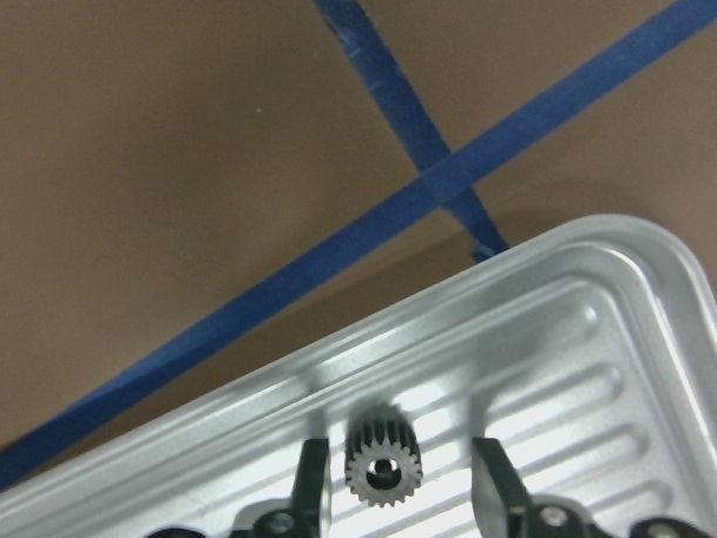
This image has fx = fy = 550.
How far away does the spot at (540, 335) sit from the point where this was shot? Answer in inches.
6.1 inches.

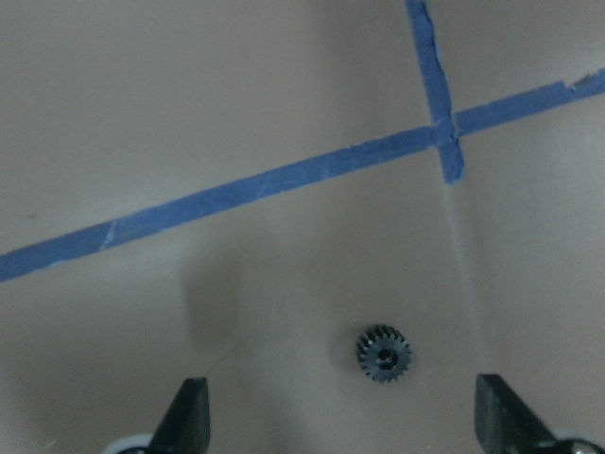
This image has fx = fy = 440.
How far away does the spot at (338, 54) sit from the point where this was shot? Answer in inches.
6.7 inches.

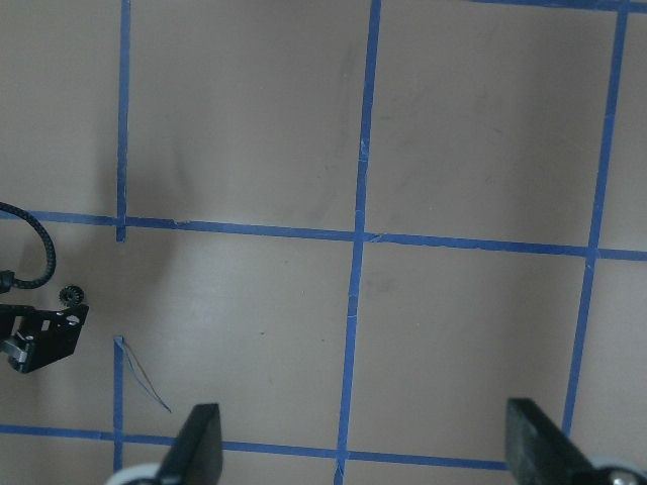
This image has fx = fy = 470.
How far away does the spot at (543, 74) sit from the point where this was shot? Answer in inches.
18.0 inches.

